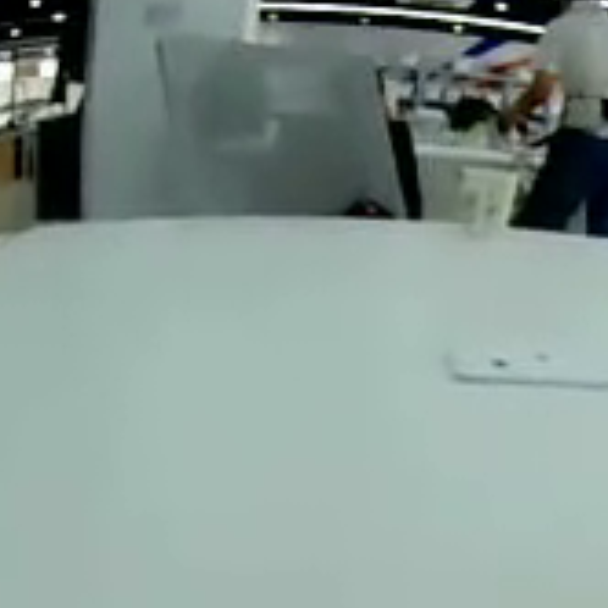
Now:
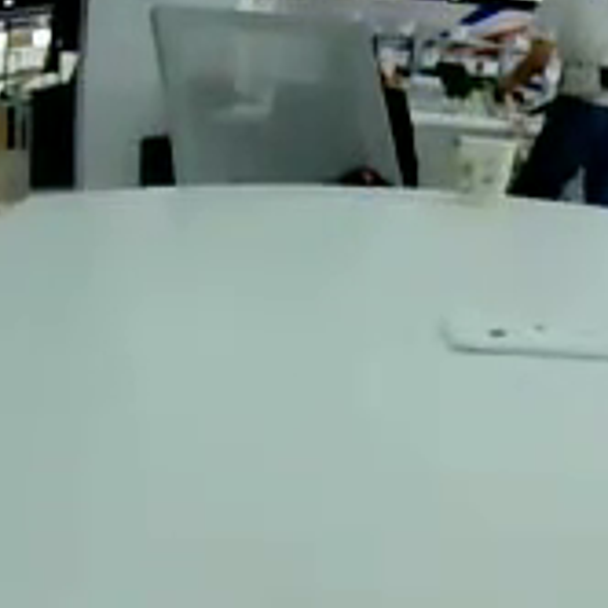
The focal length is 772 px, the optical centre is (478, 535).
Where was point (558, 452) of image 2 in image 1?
[565, 476]
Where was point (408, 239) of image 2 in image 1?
[412, 270]
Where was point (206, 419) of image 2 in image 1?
[214, 444]
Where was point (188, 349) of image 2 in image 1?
[195, 376]
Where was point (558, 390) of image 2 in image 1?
[564, 416]
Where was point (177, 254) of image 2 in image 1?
[184, 283]
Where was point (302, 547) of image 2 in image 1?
[310, 569]
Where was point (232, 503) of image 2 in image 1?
[240, 526]
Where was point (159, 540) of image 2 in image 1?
[166, 561]
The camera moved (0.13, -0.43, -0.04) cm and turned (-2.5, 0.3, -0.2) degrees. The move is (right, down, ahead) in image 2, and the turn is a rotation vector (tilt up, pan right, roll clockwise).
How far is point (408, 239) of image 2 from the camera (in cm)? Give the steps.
Match in image 1: (412, 270)
Lens distortion: too large to triangulate
Estimated depth ≈ 72.8 cm
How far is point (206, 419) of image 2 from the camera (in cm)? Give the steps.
Match in image 1: (214, 444)
Lens distortion: too large to triangulate
Estimated depth ≈ 35.0 cm
